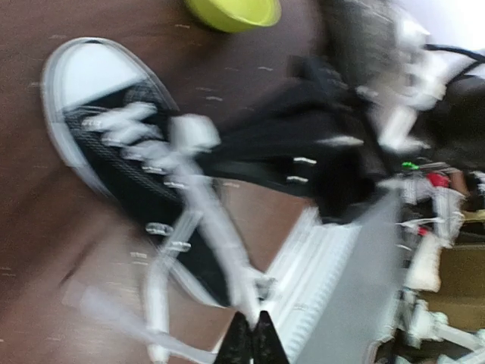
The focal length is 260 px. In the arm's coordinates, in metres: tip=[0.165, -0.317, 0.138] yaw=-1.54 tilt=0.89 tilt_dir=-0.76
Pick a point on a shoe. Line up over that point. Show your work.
Shoe: at (95, 80)
Where the gripper would land: (145, 272)
Offset right in the image ~ -0.062 m
Offset up in the image ~ 0.134 m
Image right, in the arm's axes = (cos(yaw), sin(yaw)) = (cos(-1.54), sin(-1.54)) = (0.031, -1.000)
Image up, in the arm's axes = (-sin(yaw), cos(yaw)) = (1.000, 0.031)
Move = offset right * image right + offset up * image up = -0.062 * (0.031, -1.000) + 0.134 * (1.000, 0.031) = (0.132, 0.066) m
New position = tip + move = (0.165, -0.317) + (0.132, 0.066) = (0.297, -0.251) m
Distance to move = sqrt(0.132**2 + 0.066**2) = 0.148 m
Lined up before the move (within 0.02 m)? 0.148 >= 0.02, so no
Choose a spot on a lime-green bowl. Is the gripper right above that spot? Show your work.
Lime-green bowl: at (228, 15)
Where the gripper would land: (145, 272)
Offset right in the image ~ 0.036 m
Offset up in the image ~ 0.239 m
Image right, in the arm's axes = (cos(yaw), sin(yaw)) = (cos(-1.54), sin(-1.54)) = (0.031, -1.000)
Image up, in the arm's axes = (-sin(yaw), cos(yaw)) = (1.000, 0.031)
Move = offset right * image right + offset up * image up = 0.036 * (0.031, -1.000) + 0.239 * (1.000, 0.031) = (0.240, -0.029) m
New position = tip + move = (0.165, -0.317) + (0.240, -0.029) = (0.405, -0.346) m
Distance to move = sqrt(0.240**2 + (-0.029)**2) = 0.242 m
Lined up (within 0.02 m)? 0.242 >= 0.02, so no
